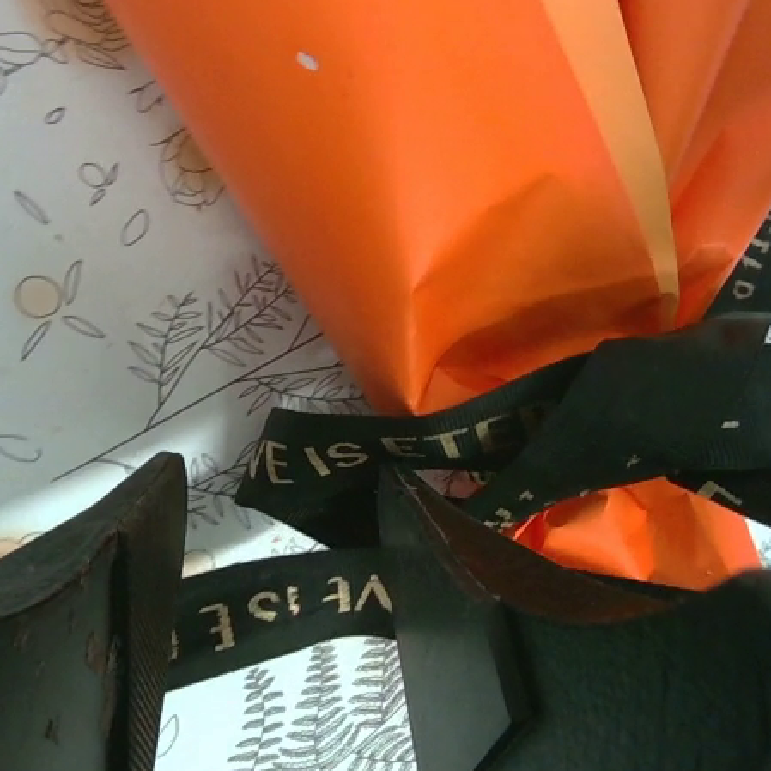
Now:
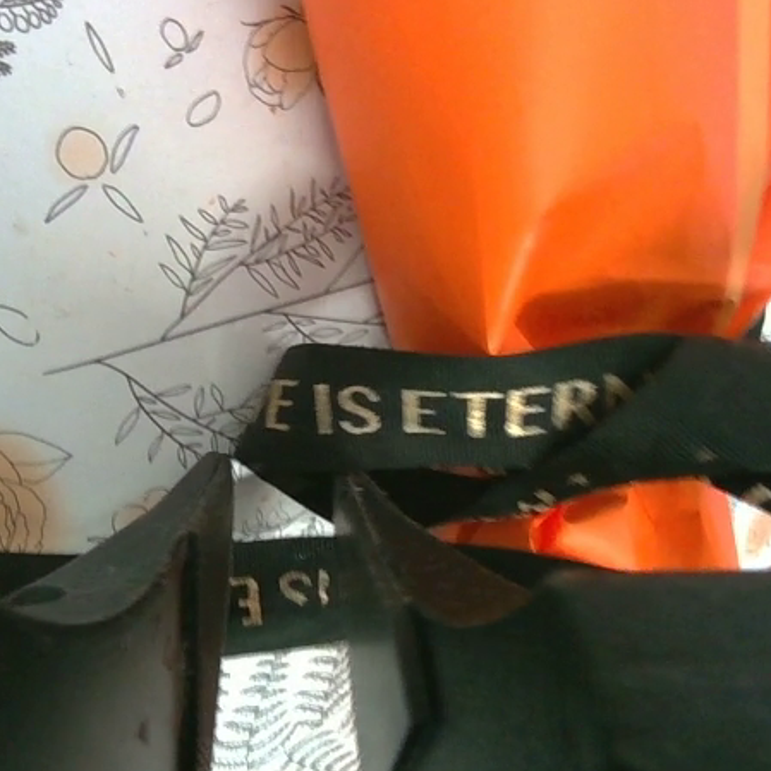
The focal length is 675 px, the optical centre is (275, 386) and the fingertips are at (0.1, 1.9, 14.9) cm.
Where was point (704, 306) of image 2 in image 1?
[642, 304]
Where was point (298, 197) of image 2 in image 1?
[243, 276]
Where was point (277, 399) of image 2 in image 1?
[272, 459]
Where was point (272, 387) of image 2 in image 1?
[262, 447]
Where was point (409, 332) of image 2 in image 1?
[363, 377]
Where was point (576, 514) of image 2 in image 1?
[557, 520]
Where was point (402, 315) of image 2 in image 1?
[353, 363]
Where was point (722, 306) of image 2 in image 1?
[660, 300]
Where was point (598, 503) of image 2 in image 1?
[579, 508]
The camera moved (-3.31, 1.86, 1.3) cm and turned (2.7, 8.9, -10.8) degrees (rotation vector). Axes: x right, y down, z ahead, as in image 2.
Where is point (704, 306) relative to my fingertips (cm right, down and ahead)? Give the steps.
Match in image 1: (642, 304)
Lens distortion: small
With the camera's turn undone = (642, 304) rotated by (-2.7, -8.9, 10.8) degrees = (521, 396)
Disparity in x = 521 − 704 = -183 px
Pixels from centre = 521 − 275 = 246 px
Depth = (focal length × move right − pixels from centre × move ahead) / disparity = (675 × (-3.31) − 246 × 1.3) / (-183) = (-2234.25 − 319.8) / (-183) = -2554.05 / (-183) = 14.0 cm
Right of the camera ≈ 9.1 cm
Down from the camera ≈ -1.7 cm
Offset = (right, down, depth) − fingertips = (9.1, -1.7, 14.0) − (0.1, 1.9, 14.9) = (9.0, -3.6, -0.9) cm
If I closed now, would that point be between the fingertips? no
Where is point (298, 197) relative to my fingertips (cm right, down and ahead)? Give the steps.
Match in image 1: (243, 276)
Lens distortion: small
With the camera's turn undone = (243, 276) rotated by (-2.7, -8.9, 10.8) degrees = (156, 293)
Disparity in x = 156 − 298 = -142 px
Pixels from centre = 156 − 275 = -119 px
Depth = (focal length × move right − pixels from centre × move ahead) / disparity = (675 × (-3.31) − (-119) × 1.3) / (-142) = (-2234.25 − (-154.7)) / (-142) = -2079.55 / (-142) = 14.6 cm
Right of the camera = (x − centre x) × depth / focal length = (298 − 275) × 14.6 / 675 = 0.5 cm
Down from the camera = (y − centre y) × depth / focal length = (197 − 386) × 14.6 / 675 = -4.1 cm
Offset = (right, down, depth) − fingertips = (0.5, -4.1, 14.6) − (0.1, 1.9, 14.9) = (0.4, -6.0, -0.3) cm
If I closed now, would that point be between the fingertips? no
